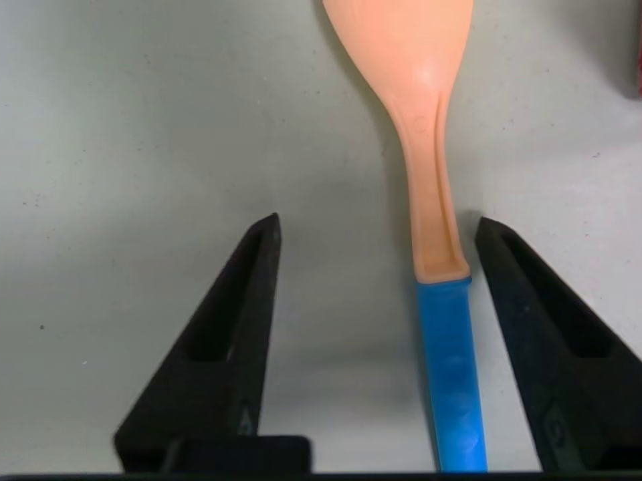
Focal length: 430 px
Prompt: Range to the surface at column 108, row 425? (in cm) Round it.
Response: approximately 14 centimetres

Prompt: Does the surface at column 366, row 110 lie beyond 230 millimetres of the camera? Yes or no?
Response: no

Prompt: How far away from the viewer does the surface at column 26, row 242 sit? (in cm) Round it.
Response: approximately 14 centimetres

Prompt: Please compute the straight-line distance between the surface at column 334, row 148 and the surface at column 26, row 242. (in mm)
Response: approximately 99 millimetres

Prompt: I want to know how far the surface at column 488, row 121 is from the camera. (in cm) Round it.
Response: approximately 12 centimetres

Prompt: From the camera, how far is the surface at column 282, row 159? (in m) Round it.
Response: approximately 0.13 metres

